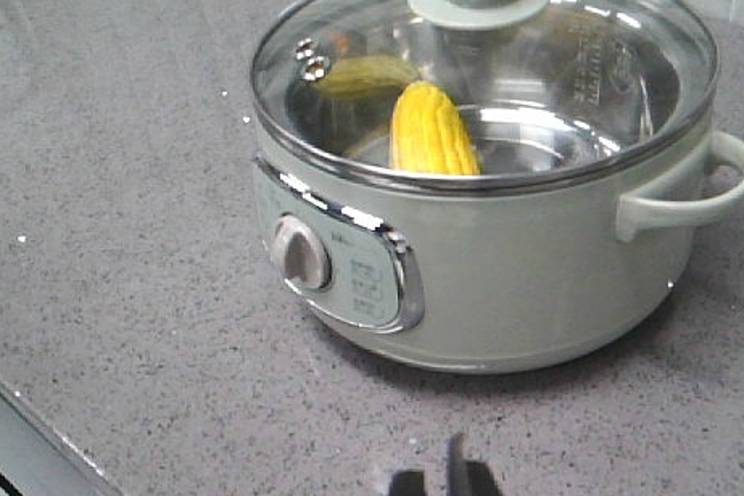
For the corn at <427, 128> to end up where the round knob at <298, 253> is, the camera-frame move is 62 millimetres left, 76 millimetres down and 67 millimetres back.
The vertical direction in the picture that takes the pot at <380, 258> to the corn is up.
